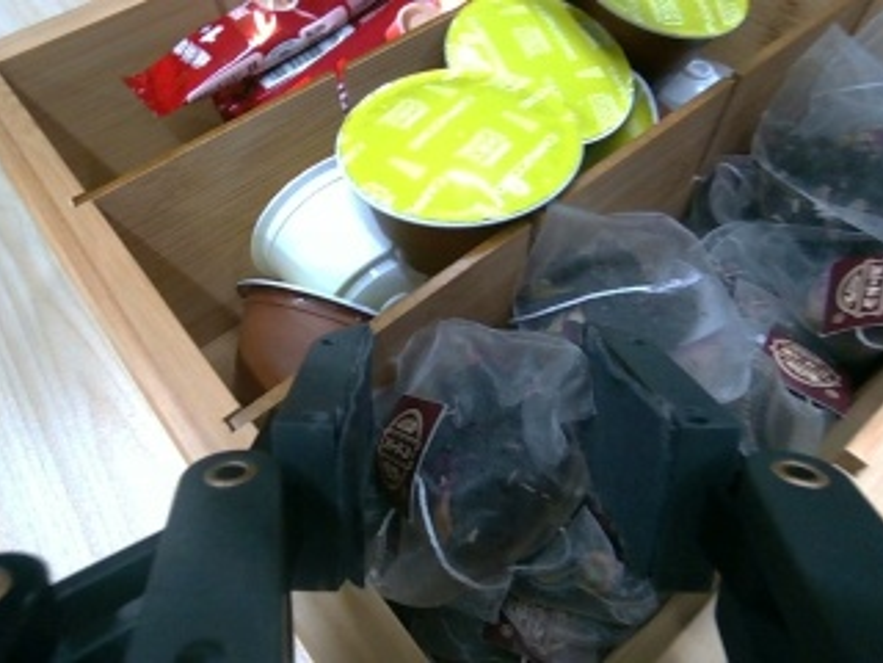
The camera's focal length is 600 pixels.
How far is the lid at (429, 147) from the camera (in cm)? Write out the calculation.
True span ≈ 5.2 cm
Edges: (338, 147), (580, 147)
Span in pixels = 580 − 338 = 242 px
Depth = focal length × true span / span in pixels = 600 × 5.2 / 242 = 12.9 cm
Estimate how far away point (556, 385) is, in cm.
9.3
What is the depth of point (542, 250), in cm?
12.8
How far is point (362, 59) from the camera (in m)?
0.16
